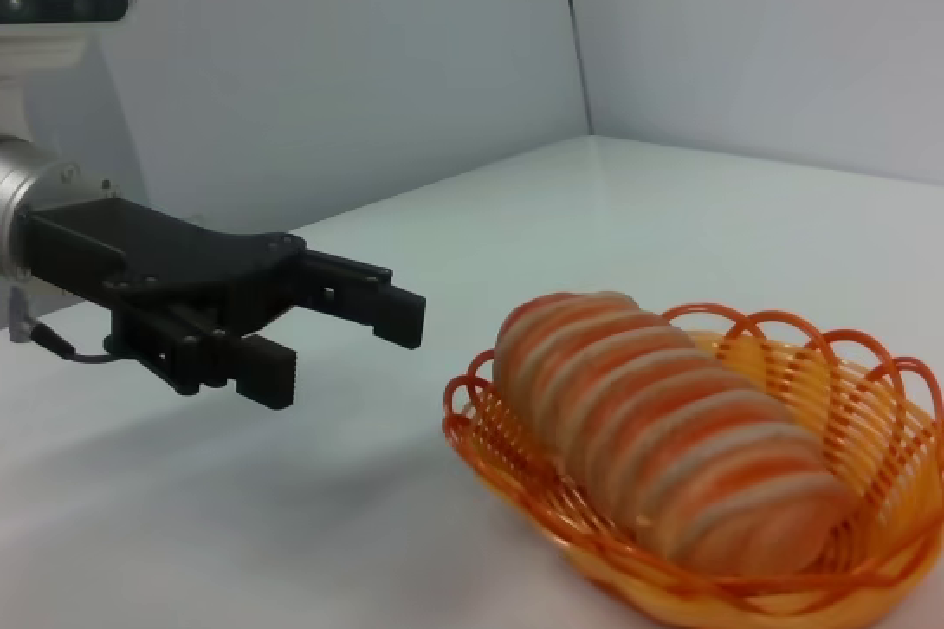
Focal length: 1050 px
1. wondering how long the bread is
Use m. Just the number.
0.140
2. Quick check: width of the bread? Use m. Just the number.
0.064
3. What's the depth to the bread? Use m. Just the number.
0.321
